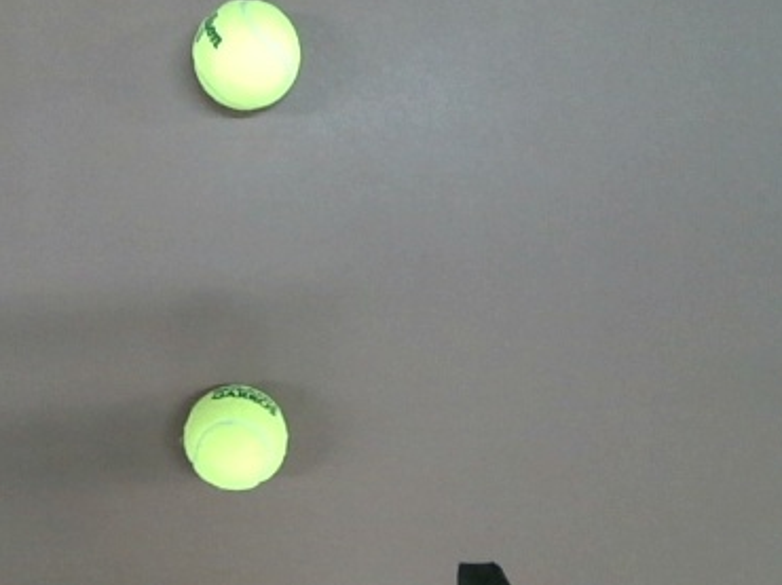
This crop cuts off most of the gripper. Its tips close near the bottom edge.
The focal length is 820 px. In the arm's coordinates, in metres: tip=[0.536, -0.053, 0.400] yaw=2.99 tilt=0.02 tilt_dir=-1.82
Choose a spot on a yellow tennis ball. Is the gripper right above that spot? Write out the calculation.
Yellow tennis ball: pixel (246, 47)
Going straight down, the gripper lands at: (248, 313)
Offset right in the image ≈ 0.003 m
Offset up in the image ≈ 0.167 m
Image right, in the arm's axes = (cos(yaw), sin(yaw)) = (cos(2.99), sin(2.99)) = (-0.989, 0.151)
Image up, in the arm's axes = (-sin(yaw), cos(yaw)) = (-0.151, -0.989)
Move = offset right × image right + offset up × image up = 0.003 × (-0.989, 0.151) + 0.167 × (-0.151, -0.989) = (-0.028, -0.165) m
Target = tip + move = (0.536, -0.053) + (-0.028, -0.165) = (0.508, -0.218) m
Distance to move = √((-0.028)² + (-0.165)²) = 0.167 m
Lined up (within 0.02 m)? 0.167 ≥ 0.02, so no
